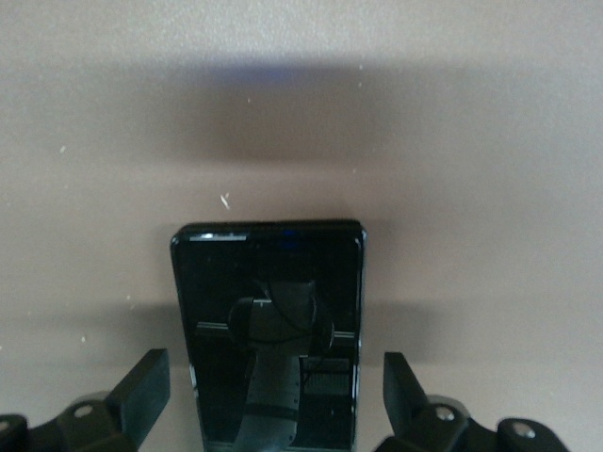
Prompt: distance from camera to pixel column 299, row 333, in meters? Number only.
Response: 0.144

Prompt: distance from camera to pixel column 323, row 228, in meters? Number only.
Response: 0.132

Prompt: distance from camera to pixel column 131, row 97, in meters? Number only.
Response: 0.119

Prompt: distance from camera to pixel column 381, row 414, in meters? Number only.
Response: 0.176

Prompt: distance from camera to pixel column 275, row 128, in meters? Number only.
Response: 0.125

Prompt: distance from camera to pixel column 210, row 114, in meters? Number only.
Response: 0.122

